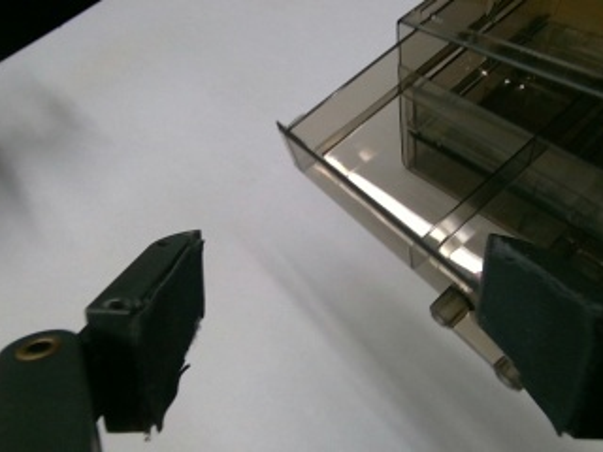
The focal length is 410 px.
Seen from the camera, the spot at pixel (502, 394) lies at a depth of 7 in.
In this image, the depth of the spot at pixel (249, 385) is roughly 8 in.
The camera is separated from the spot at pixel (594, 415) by 3 in.
